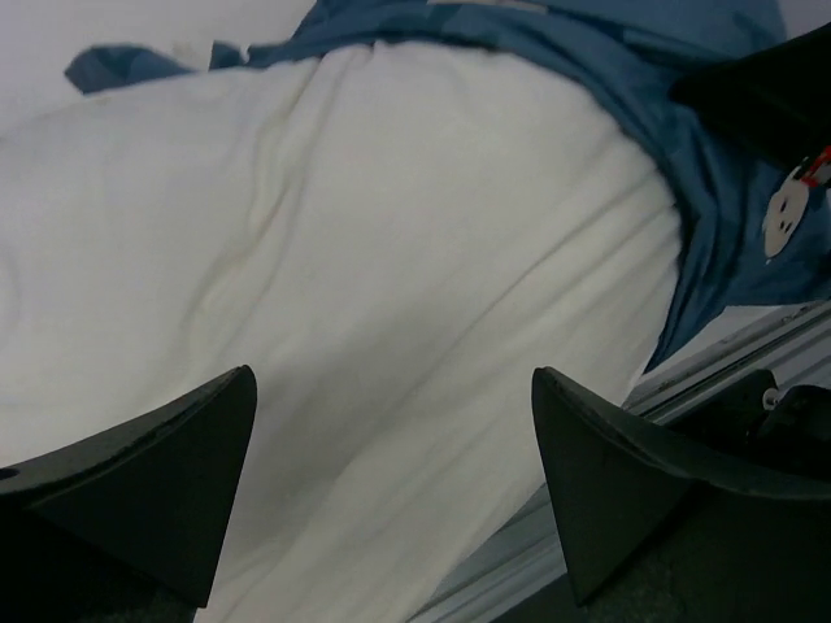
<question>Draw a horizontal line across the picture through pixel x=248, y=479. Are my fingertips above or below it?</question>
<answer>The fingertips appear above pixel x=248, y=479 in the picture.</answer>
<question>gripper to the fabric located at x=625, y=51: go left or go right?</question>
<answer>Right!</answer>
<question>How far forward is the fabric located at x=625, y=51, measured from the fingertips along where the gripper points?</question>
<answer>19.8 centimeters or so.</answer>
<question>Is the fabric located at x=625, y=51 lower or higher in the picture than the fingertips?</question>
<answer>The fabric located at x=625, y=51 is higher in the picture.</answer>
